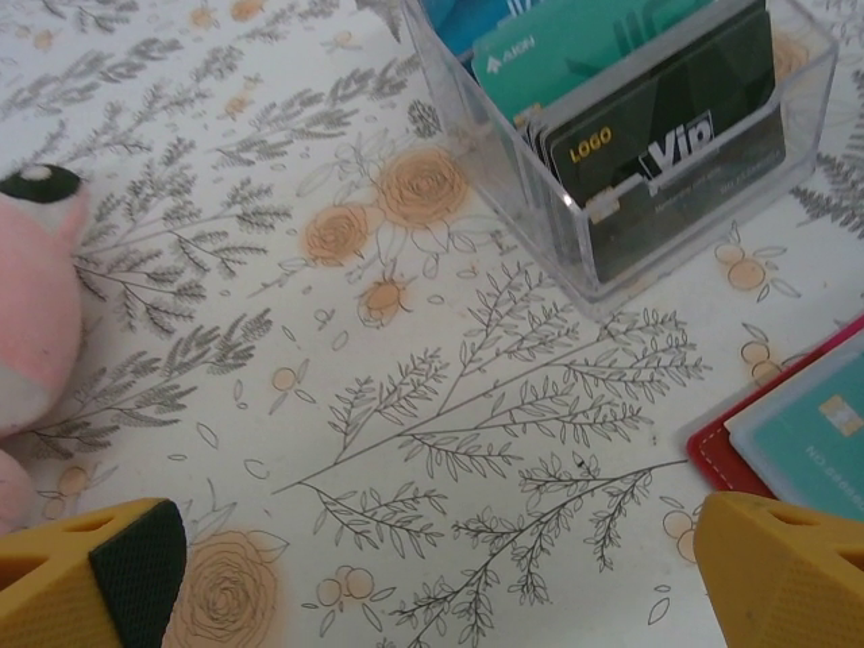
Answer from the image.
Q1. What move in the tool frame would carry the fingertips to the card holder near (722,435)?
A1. right by 9.0cm, down by 3.1cm, forward by 6.6cm

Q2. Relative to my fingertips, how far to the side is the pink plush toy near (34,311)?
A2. left by 13.5cm

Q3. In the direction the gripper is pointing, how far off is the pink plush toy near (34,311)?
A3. ~9.1cm

